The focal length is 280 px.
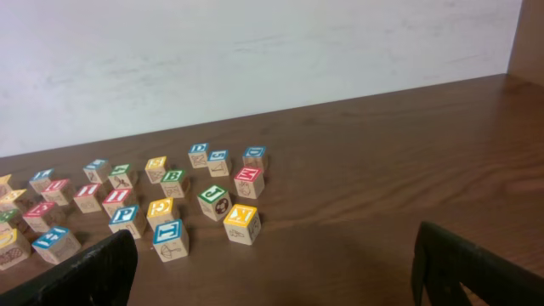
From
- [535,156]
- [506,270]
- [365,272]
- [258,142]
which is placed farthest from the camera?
[258,142]

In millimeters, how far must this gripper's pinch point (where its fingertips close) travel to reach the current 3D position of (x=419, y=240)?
51

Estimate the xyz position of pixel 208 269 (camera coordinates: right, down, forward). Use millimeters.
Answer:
(-64, 124, 288)

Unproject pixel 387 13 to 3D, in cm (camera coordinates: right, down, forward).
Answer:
(23.0, -27.1, 53.4)

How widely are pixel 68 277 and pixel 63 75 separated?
0.640 metres

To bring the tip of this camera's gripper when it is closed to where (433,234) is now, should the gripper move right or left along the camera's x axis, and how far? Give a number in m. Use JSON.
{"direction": "right", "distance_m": 0.050}

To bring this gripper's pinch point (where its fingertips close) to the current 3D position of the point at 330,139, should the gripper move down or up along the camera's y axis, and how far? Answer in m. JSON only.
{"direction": "up", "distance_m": 0.055}

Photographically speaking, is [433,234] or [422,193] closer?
[433,234]

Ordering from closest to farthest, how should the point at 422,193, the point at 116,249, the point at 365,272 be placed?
the point at 116,249 < the point at 365,272 < the point at 422,193

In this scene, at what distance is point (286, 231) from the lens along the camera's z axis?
1.039ft

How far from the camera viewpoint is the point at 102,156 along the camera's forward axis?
0.557 m

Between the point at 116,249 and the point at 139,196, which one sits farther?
the point at 139,196

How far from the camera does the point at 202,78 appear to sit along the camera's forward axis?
1.888 ft

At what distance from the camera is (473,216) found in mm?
293

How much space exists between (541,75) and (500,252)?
0.488m

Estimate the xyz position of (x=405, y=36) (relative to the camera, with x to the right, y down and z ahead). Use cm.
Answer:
(27.7, -23.4, 55.9)

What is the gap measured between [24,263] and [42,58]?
405mm

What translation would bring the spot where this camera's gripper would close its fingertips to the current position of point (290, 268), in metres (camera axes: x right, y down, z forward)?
(0.021, 0.082, 0.180)

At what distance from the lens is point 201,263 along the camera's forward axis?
29.7 cm

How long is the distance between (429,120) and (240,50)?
37.8 cm

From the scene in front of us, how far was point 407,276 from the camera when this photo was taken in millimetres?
248

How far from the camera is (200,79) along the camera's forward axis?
57.6cm

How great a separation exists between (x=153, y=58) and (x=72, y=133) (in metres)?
0.267

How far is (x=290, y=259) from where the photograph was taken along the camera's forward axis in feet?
0.932

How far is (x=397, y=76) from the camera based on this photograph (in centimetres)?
59.9

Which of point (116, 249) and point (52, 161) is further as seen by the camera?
point (52, 161)

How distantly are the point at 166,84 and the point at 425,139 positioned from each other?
50.0 cm
